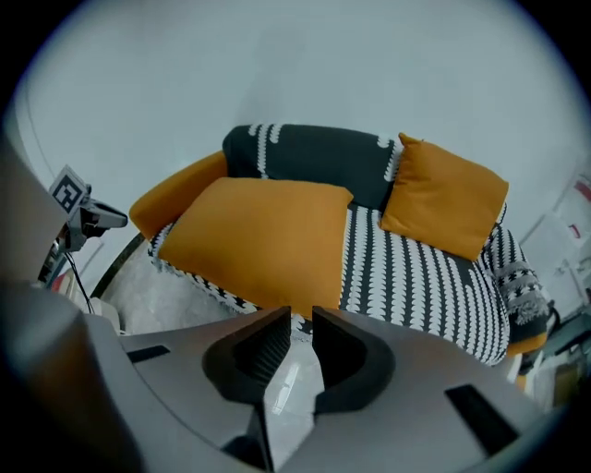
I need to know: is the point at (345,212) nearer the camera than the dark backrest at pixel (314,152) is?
yes

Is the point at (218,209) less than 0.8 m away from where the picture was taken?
yes

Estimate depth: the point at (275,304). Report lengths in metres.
approx. 0.228 m

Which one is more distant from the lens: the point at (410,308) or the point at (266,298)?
the point at (410,308)

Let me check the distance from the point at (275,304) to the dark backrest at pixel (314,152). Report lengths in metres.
approx. 0.558 m

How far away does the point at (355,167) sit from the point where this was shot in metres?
approx. 0.493 m

